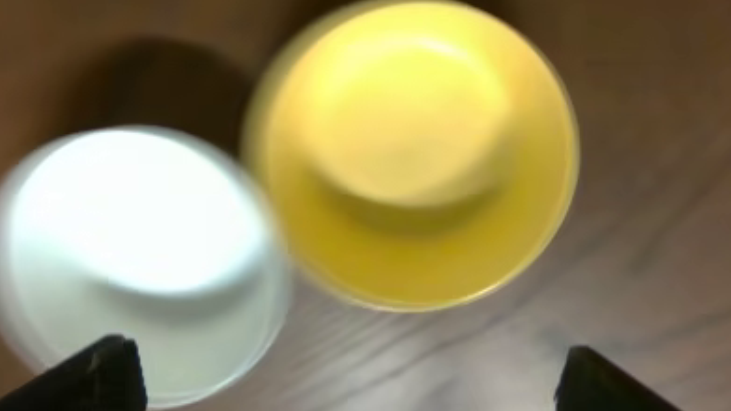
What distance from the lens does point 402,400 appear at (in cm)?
31.1

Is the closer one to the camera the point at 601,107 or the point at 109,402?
the point at 109,402

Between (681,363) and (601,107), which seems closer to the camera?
(601,107)

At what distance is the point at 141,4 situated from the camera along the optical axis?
25.8 centimetres

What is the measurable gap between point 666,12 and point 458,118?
0.318 feet

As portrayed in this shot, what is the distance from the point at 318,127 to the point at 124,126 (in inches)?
3.58

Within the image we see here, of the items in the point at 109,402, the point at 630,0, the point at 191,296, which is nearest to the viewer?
the point at 109,402

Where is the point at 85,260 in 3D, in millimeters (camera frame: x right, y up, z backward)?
(-136, -27, -290)

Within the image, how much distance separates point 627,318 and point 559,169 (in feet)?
0.295

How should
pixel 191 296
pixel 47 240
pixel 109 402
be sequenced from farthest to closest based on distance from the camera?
pixel 191 296 > pixel 47 240 > pixel 109 402

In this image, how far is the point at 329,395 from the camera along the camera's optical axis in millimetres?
311

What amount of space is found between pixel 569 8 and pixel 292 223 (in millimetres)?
149

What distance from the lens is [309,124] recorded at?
27.0 centimetres

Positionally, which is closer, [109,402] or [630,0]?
[109,402]

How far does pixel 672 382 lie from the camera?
0.305 m

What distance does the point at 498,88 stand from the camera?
26.5 centimetres

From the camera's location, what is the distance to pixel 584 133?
0.271 m

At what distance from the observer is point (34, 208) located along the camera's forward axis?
0.265 meters

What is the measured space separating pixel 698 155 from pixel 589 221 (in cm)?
5.4

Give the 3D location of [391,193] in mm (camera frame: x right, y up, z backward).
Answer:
(12, 6, -279)

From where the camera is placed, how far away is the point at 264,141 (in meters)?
0.256

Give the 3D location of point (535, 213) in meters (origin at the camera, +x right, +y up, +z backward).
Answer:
(0.072, -0.003, -0.262)

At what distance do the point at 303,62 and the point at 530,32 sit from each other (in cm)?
9.8
